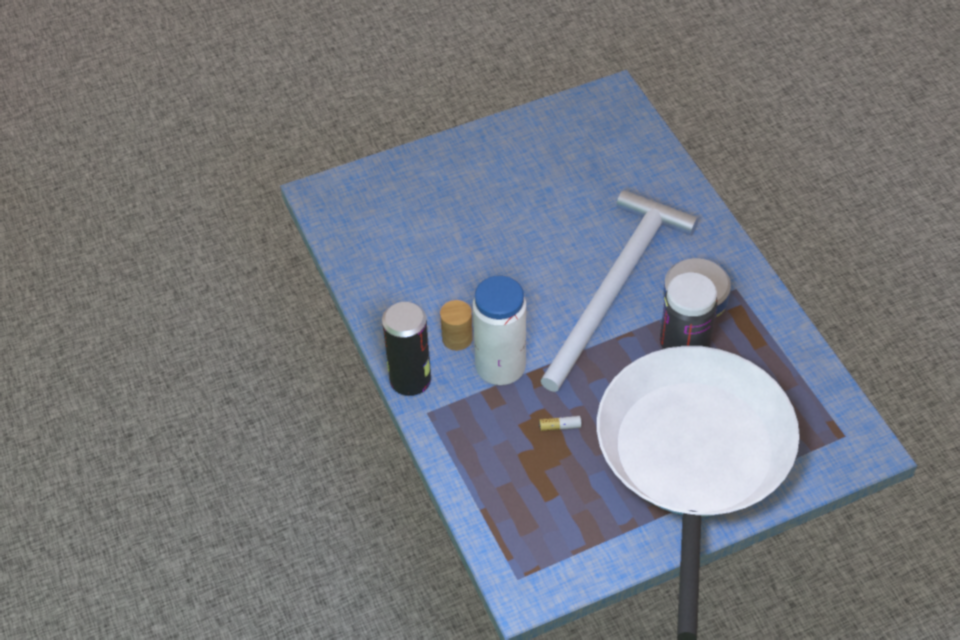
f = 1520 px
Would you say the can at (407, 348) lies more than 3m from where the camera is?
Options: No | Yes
No
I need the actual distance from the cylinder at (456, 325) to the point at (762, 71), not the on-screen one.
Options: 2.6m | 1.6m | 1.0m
1.6m
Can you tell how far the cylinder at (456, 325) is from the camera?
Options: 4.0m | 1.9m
1.9m
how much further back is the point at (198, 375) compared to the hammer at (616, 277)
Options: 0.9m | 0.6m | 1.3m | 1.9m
0.9m
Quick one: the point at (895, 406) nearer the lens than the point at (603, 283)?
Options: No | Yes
No
